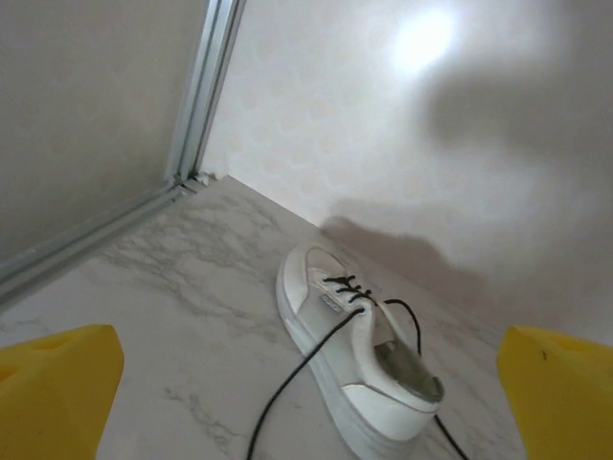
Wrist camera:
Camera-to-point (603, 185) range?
0.416 m
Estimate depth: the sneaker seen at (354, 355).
0.322 m
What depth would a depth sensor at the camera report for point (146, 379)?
0.296 m
